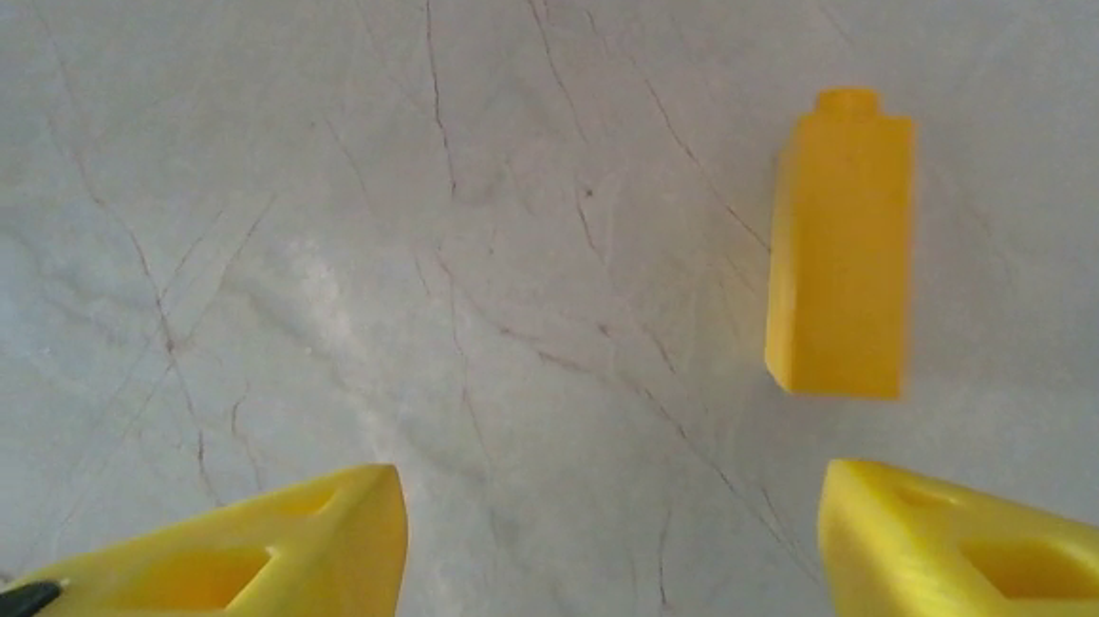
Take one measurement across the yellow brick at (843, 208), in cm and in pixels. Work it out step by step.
Real size ~ 4.3 cm
Edges: (833, 393), (850, 87)
Apparent size = sqrt((850 - 833)**2 + (393 - 87)**2) = 306 px
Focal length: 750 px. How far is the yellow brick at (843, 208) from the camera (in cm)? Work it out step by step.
Distance = focal length * real size / apparent size = 750 * 4.3 / 306 = 10.5 cm
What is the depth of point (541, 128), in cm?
14.1
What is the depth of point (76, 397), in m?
0.15
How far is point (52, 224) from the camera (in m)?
0.16
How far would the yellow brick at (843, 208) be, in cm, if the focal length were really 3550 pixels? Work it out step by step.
Distance = focal length * real size / apparent size = 3550 * 4.3 / 306 = 49.9 cm
